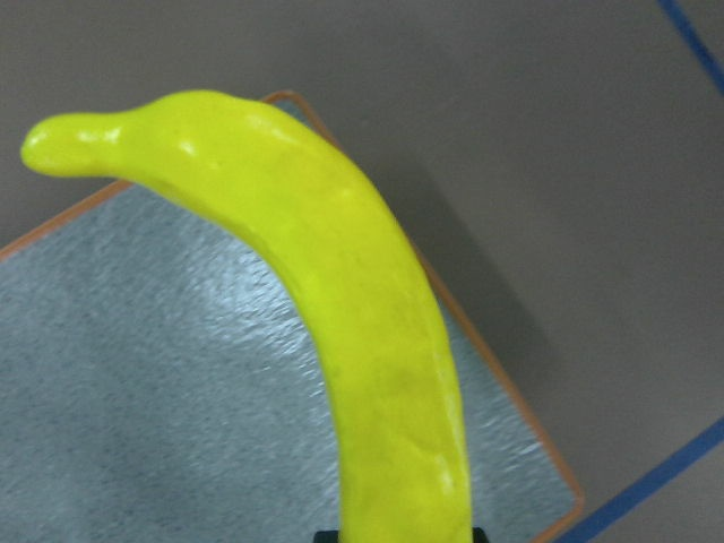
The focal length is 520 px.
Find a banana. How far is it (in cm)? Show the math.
Position in the image: (227, 157)
Edge pixels: (142, 107), (470, 496)
Span in the image = sqrt((470 - 142)^2 + (496 - 107)^2) = 509 px
Real span ≈ 13.5 cm
Distance from the camera = focal length * real span / span in the image = 520 * 13.5 / 509 = 13.8 cm
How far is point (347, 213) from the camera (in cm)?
13.6
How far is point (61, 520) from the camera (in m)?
0.200
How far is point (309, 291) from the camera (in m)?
0.139
